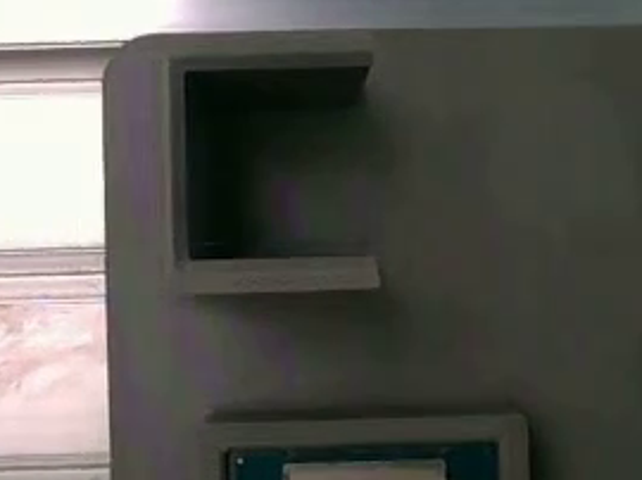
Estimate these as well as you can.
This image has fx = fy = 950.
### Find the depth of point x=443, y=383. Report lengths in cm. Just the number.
17.8

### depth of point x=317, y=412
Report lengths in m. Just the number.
0.177

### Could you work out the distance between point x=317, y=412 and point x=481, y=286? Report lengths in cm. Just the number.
3.9

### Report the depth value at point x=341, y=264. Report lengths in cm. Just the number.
13.9

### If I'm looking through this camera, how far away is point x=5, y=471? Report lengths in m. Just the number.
0.182

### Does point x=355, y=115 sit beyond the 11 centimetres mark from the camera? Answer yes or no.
Yes

